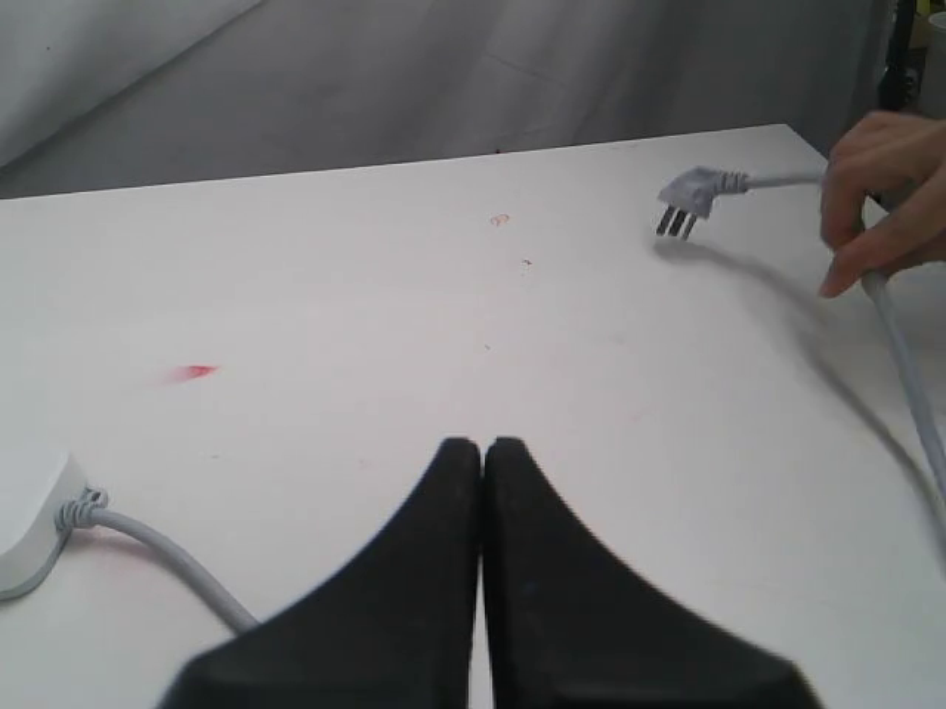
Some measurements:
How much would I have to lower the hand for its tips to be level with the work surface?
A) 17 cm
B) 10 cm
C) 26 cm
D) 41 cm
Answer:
A
